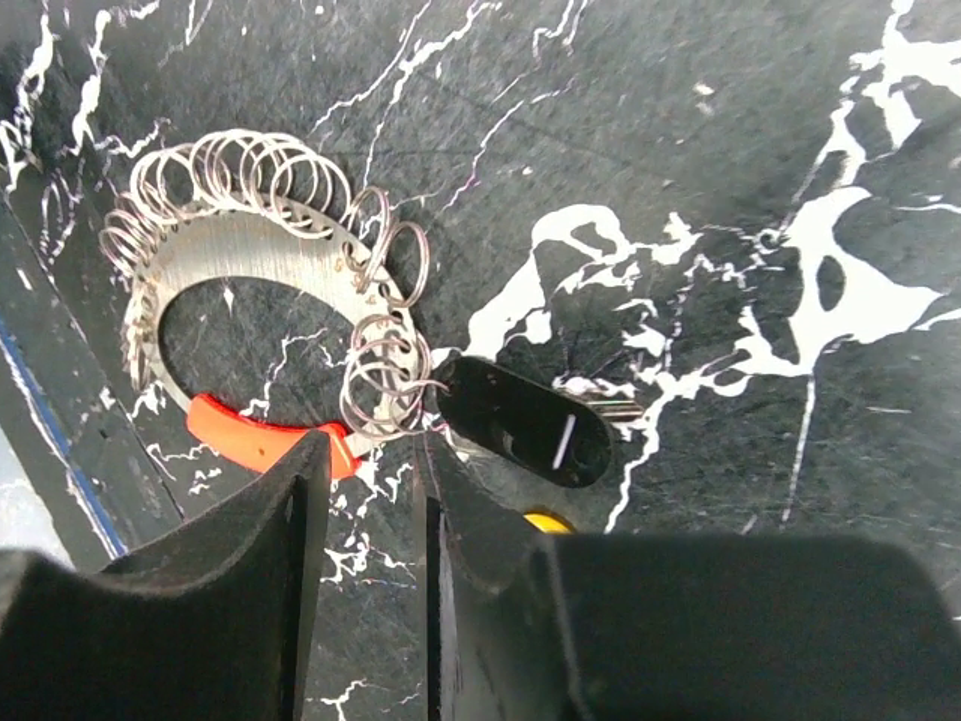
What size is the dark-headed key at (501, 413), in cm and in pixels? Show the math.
Actual size ~ 4.8 cm
Endpoints: (439, 388), (611, 459)
Size in the image = sqrt((611 - 439)**2 + (459 - 388)**2) = 186 px
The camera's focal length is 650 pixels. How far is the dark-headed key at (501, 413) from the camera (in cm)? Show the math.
Distance = focal length * actual size / size in the image = 650 * 4.8 / 186 = 16.8 cm
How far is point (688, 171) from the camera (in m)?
0.127
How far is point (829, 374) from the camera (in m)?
0.122
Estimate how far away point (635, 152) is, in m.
0.132
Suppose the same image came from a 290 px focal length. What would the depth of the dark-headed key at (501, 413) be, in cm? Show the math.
Distance = focal length * actual size / size in the image = 290 * 4.8 / 186 = 7.5 cm
